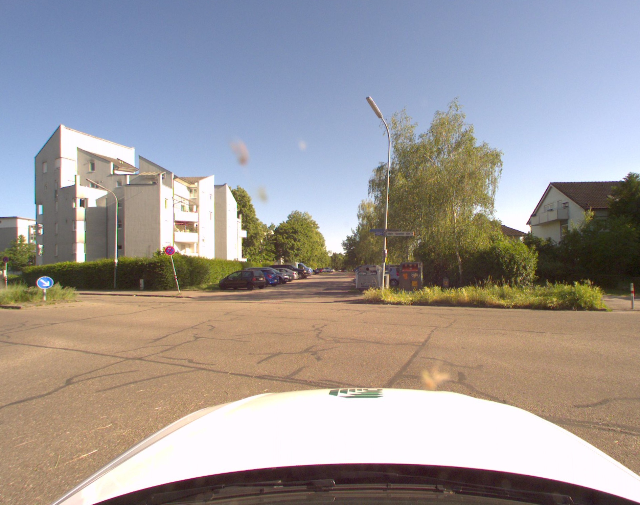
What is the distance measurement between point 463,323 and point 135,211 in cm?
4313

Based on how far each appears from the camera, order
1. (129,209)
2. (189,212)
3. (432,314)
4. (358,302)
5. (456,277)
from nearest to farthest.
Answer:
(432,314) → (358,302) → (456,277) → (129,209) → (189,212)

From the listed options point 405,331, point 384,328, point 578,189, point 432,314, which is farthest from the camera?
point 578,189

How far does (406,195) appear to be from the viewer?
2189cm

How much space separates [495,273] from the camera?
17089 millimetres

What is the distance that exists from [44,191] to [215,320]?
4966cm

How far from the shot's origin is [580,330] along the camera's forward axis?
275 inches

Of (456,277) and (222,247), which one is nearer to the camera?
(456,277)

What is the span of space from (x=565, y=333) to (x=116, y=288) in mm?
32211

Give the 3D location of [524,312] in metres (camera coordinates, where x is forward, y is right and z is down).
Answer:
(10.77, 7.20, 2.06)

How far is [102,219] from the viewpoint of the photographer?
148 feet

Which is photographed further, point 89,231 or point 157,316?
point 89,231

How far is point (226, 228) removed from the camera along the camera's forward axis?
58.7 metres

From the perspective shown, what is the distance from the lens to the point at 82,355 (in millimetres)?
6709

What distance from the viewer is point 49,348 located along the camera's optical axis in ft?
24.9

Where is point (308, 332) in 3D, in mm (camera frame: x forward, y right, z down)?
(8010, -239, 1927)

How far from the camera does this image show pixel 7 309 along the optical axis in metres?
16.3

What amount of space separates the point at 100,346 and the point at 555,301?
553 inches

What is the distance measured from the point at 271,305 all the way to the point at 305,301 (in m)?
2.27

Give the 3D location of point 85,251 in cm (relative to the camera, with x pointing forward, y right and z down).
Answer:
(4331, -2834, -6)

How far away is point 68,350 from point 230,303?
958 centimetres

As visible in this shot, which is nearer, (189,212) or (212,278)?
(212,278)

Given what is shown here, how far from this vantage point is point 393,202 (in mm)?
22960
